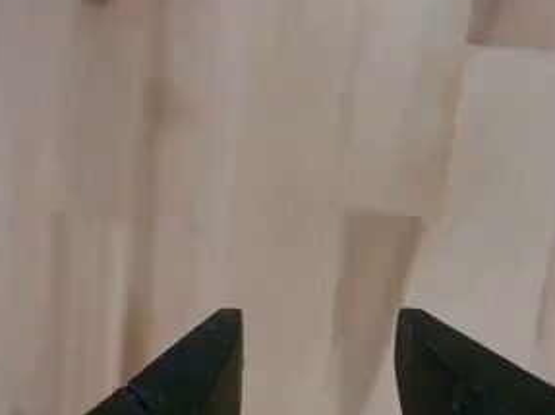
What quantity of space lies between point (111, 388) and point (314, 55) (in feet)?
0.578

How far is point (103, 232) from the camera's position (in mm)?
282

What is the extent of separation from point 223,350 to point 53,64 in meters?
0.230

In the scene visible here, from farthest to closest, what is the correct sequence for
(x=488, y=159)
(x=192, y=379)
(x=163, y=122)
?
(x=163, y=122)
(x=488, y=159)
(x=192, y=379)

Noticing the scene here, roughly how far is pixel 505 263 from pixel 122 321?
6.63 inches

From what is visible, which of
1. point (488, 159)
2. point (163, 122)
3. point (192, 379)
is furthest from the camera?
point (163, 122)

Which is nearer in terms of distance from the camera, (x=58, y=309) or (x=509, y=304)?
(x=509, y=304)

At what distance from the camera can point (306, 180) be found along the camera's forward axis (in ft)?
0.865

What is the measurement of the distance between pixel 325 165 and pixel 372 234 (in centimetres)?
3.5

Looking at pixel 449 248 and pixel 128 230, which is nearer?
pixel 449 248

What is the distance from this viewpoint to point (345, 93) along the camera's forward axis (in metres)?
0.258

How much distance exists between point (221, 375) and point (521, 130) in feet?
0.665

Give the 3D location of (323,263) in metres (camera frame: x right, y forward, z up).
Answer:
(0.020, 0.265, -0.024)

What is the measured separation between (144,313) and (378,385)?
4.26 inches

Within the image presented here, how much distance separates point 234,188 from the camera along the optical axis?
0.884ft

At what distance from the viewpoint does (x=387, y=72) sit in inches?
10.00

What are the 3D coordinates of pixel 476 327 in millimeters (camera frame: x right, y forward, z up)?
(82, 256, -49)

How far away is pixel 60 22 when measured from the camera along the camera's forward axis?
27.7 cm

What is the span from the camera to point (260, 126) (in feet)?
0.870

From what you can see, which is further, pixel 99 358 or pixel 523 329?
pixel 99 358

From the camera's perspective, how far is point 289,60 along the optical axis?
0.855 feet

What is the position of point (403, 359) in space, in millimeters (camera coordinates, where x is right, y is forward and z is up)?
(20, 100, -25)

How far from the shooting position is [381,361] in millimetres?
265
